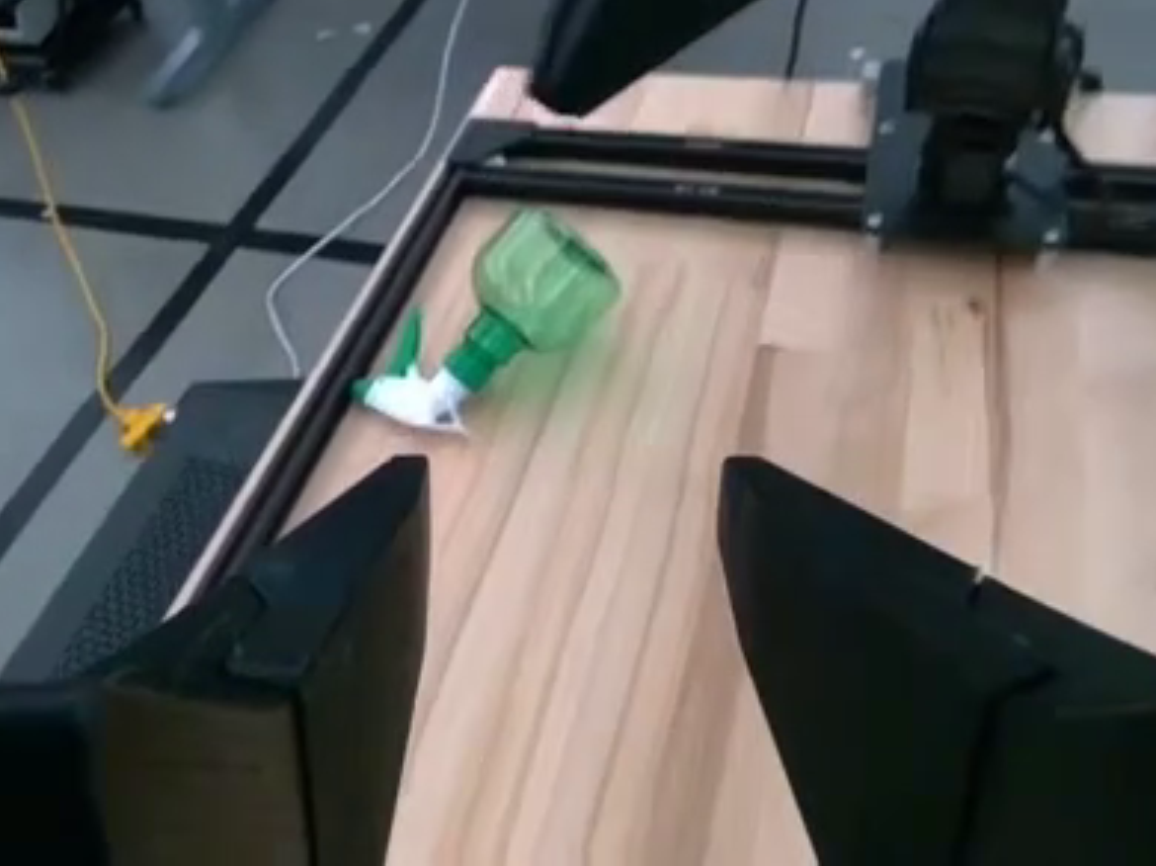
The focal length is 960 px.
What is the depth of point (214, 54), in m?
2.826
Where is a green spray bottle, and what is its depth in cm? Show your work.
Position in the image: (540, 274)
Edges: (396, 419), (584, 242)
Apparent span = √((584 − 396)² + (419 − 242)²) = 258 px
Real span ≈ 16.9 cm
Depth = focal length × real span ÷ apparent span = 960 × 16.9 ÷ 258 = 62.9 cm
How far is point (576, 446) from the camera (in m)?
0.586
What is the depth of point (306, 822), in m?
0.063
